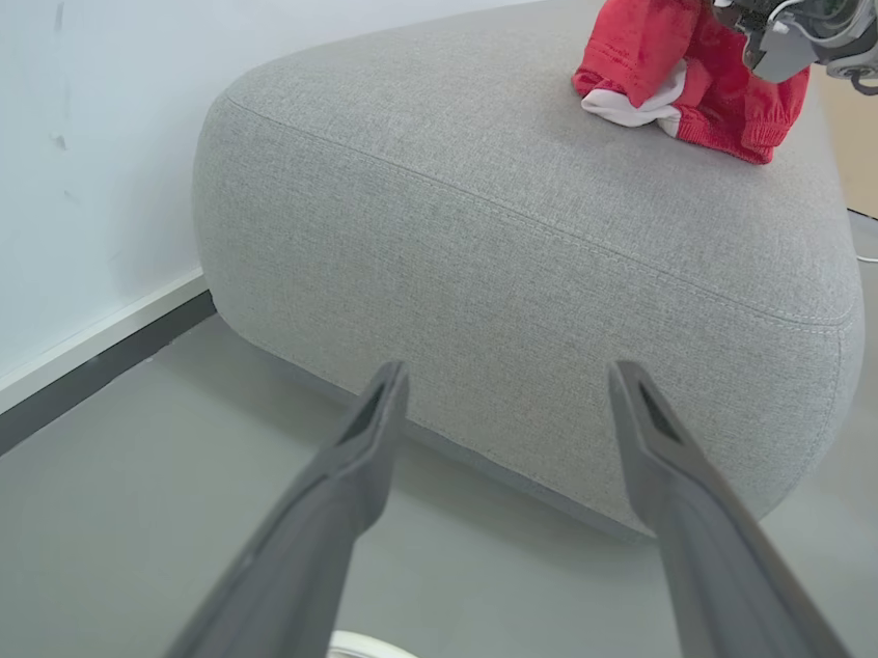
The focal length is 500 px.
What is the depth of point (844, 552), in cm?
56.3
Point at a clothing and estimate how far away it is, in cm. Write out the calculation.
Position in the image: (663, 74)
Edges: (597, 18), (802, 102)
Apparent size = √((802 - 597)² + (102 - 18)²) = 222 px
Actual size ≈ 16.4 cm
Distance from the camera = focal length × actual size / apparent size = 500 × 16.4 / 222 = 36.9 cm
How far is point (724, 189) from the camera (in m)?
0.360
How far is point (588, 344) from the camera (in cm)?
34.1
